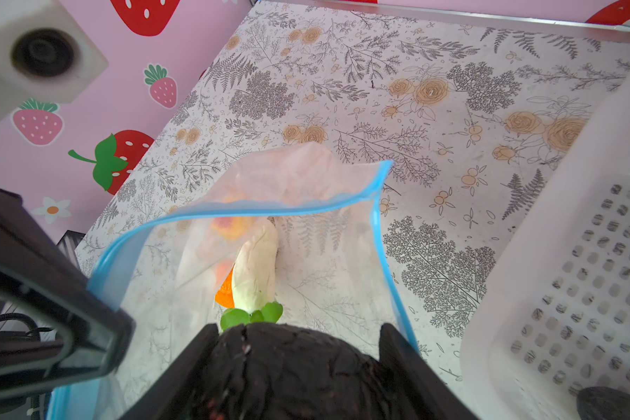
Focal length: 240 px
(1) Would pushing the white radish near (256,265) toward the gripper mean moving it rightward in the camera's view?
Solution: Yes.
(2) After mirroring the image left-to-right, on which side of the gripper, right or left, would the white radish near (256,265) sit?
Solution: Right.
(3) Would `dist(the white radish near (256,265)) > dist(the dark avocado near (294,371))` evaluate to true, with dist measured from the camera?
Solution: Yes.
